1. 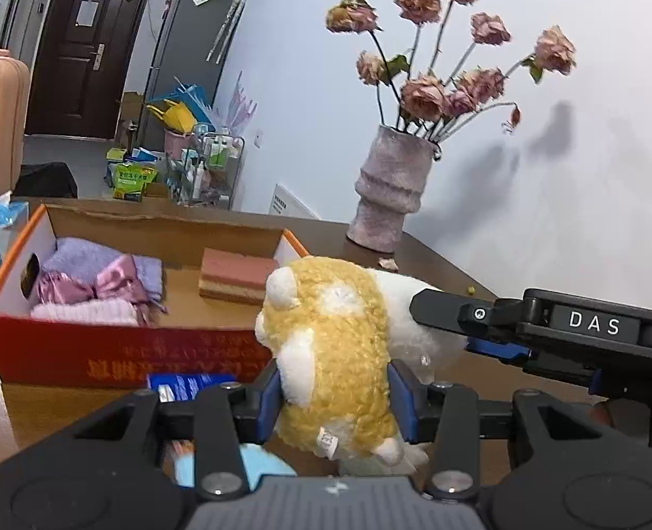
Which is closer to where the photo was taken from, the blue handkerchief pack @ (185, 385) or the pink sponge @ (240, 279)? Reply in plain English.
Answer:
That would be the blue handkerchief pack.
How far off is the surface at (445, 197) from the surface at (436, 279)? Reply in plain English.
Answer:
roughly 25.9 cm
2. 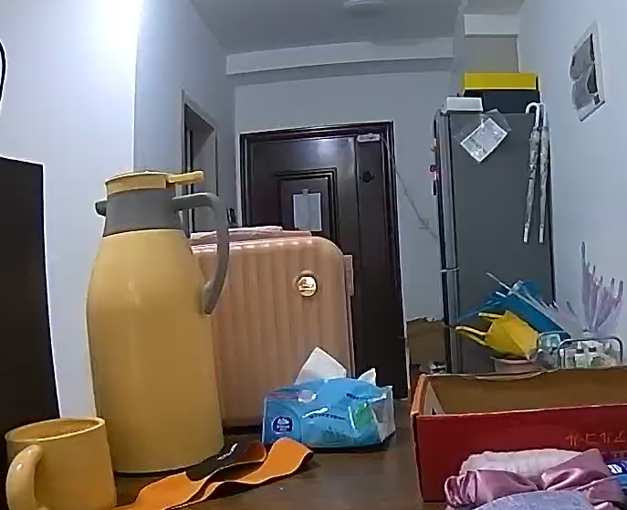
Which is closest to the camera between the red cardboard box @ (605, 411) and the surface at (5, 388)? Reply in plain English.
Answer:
The red cardboard box @ (605, 411) is in front.
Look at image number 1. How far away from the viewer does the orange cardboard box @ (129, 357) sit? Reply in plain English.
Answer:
Around 27.5 cm.
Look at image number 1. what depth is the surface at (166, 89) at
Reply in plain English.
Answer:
Somewhere near 263.9 cm.
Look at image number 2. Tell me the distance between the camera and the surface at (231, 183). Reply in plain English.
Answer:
Its depth is about 514.6 cm.
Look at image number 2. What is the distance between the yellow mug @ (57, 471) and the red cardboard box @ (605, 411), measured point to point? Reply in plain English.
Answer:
They're about 44.6 cm apart.
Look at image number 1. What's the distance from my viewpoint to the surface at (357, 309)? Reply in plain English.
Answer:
About 15.6 cm from the camera.
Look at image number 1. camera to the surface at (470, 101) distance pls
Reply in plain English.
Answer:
I'd say 59.0 cm.
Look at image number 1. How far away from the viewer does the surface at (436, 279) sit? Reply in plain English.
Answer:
The surface at (436, 279) sits about 74.9 cm away.
